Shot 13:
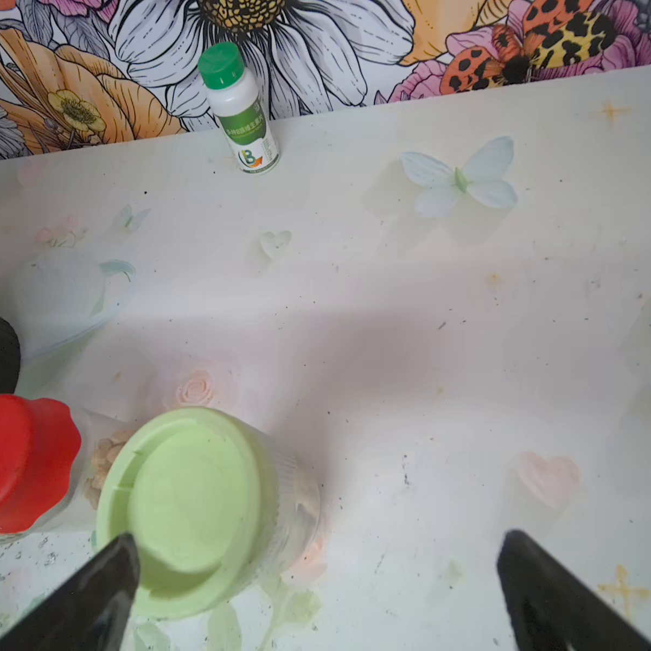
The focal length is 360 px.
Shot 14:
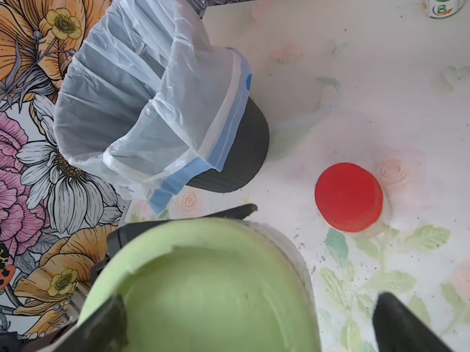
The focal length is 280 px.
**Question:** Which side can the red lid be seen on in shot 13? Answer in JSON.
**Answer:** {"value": "left"}

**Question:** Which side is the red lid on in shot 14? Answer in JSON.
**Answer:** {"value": "right"}

